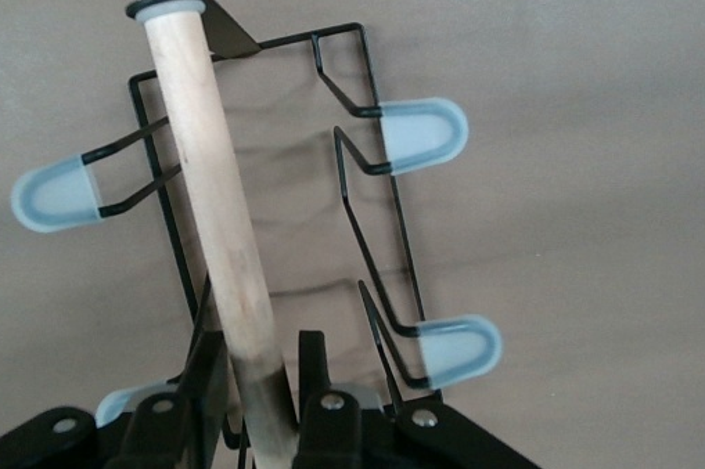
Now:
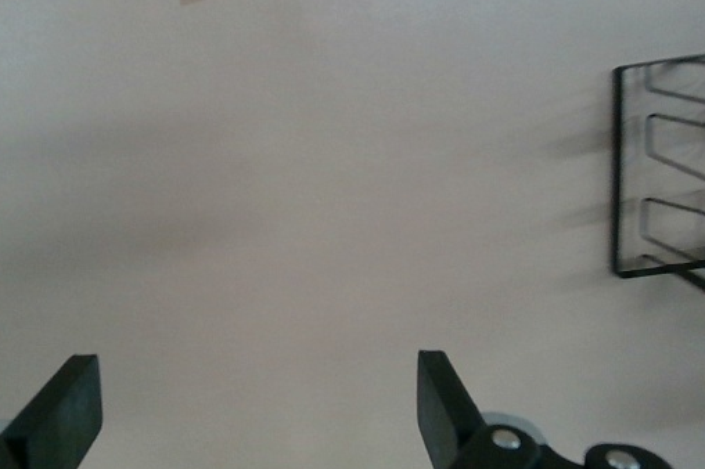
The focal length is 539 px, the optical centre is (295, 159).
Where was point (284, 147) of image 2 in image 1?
[482, 161]
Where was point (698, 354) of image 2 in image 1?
out of view
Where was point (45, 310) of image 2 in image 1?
hidden
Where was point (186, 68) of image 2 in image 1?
[317, 25]
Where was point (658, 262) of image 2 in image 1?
out of view
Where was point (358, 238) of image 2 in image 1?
[605, 322]
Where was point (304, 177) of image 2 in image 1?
[514, 215]
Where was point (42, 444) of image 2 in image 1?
on the gripper
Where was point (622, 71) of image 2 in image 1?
out of view
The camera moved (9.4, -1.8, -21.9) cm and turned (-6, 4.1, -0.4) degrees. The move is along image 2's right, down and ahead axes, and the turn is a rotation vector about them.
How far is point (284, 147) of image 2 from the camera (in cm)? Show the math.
In image 1: (482, 161)
Lens distortion: small
Without the rotation = (482, 161) rotated by (6, -4.1, 0.4) degrees = (441, 106)
Parallax in x = 441 - 284 = 157 px
Pixels from centre = 441 - 295 = 146 px
Depth = (focal length * move right - pixels from centre * move ahead) / parallax = (539 * 9.4 - 146 * (-21.9)) / 157 = (5066.6 - (-3197.4)) / 157 = 8264 / 157 = 52.6 cm
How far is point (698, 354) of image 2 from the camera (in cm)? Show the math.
In image 1: out of view, so can't triangulate
Estimated depth ≈ 60.5 cm
